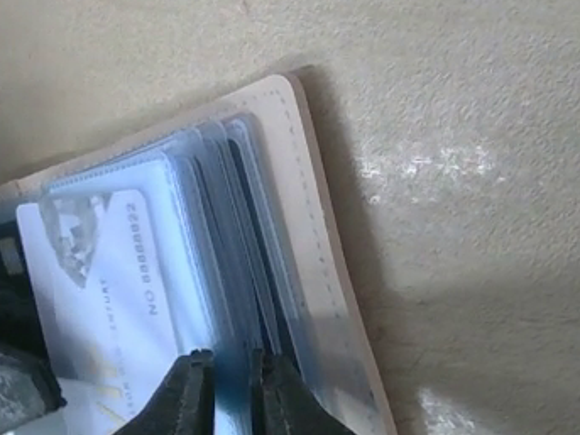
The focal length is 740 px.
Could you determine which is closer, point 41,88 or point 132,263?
point 132,263

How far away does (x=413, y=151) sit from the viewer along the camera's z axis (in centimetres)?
14.1

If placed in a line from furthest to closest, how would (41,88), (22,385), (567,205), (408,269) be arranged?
1. (41,88)
2. (22,385)
3. (408,269)
4. (567,205)

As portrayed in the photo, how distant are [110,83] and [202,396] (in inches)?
3.92

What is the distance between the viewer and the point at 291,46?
0.497 ft

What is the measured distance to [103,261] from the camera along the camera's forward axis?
16.7cm

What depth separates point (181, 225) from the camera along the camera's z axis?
0.491ft

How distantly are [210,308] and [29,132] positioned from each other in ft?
0.31

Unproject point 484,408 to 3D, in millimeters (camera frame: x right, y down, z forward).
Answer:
(37, 36, 143)

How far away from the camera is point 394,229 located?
14.6 centimetres

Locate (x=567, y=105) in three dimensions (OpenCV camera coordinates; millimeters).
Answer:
(45, -18, 123)

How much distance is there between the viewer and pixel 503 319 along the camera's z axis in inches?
5.38

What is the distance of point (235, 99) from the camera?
0.529ft

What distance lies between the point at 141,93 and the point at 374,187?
0.220 feet

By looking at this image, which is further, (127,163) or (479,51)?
(127,163)

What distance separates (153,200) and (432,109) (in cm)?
6.0

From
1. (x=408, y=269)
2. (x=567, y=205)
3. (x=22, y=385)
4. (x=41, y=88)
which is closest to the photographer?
(x=567, y=205)

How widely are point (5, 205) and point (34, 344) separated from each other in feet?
0.15

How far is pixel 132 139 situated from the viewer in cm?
18.4

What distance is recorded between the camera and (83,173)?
169mm

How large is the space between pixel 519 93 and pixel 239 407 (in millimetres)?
82

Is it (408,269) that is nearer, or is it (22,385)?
(408,269)

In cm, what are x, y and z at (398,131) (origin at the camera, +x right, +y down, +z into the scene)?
(2.0, -1.6, 14.2)
